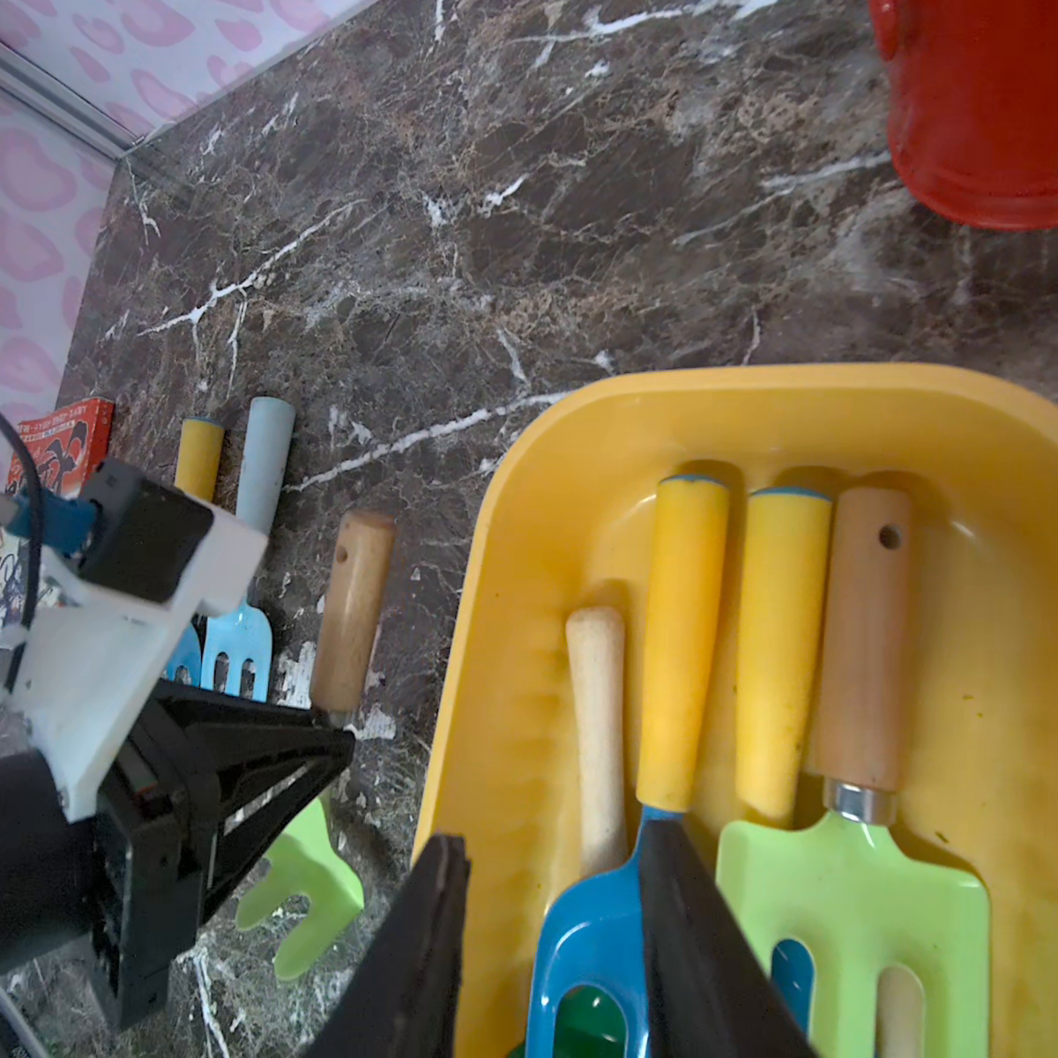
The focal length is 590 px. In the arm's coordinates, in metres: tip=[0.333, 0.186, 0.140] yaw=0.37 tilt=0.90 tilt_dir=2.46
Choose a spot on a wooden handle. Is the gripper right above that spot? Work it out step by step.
Wooden handle: pixel (368, 531)
Where the gripper would land: (740, 801)
Offset right in the picture ≈ -0.131 m
Offset up in the picture ≈ 0.091 m
Picture right, in the arm's axes = (cos(yaw), sin(yaw)) = (cos(0.37), sin(0.37)) = (0.932, 0.362)
Picture up, in the arm's axes = (-sin(yaw), cos(yaw)) = (-0.362, 0.932)
Move = offset right · picture right + offset up · picture up = -0.131 · (0.932, 0.362) + 0.091 · (-0.362, 0.932) = (-0.155, 0.037) m
Target = tip + move = (0.333, 0.186) + (-0.155, 0.037) = (0.178, 0.223) m
Distance to move = √((-0.155)² + 0.037²) = 0.159 m
Lined up (within 0.02 m)? 0.159 ≥ 0.02, so no
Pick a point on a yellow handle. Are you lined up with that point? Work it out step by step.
Yellow handle: pixel (692, 501)
Where the gripper would land: (740, 801)
Offset right in the picture ≈ -0.006 m
Offset up in the picture ≈ 0.088 m
Picture right, in the arm's axes = (cos(yaw), sin(yaw)) = (cos(0.37), sin(0.37)) = (0.932, 0.362)
Picture up, in the arm's axes = (-sin(yaw), cos(yaw)) = (-0.362, 0.932)
Move = offset right · picture right + offset up · picture up = -0.006 · (0.932, 0.362) + 0.088 · (-0.362, 0.932) = (-0.037, 0.080) m
Target = tip + move = (0.333, 0.186) + (-0.037, 0.080) = (0.296, 0.266) m
Distance to move = √((-0.037)² + 0.080²) = 0.088 m
Lined up (within 0.02 m)? 0.088 ≥ 0.02, so no
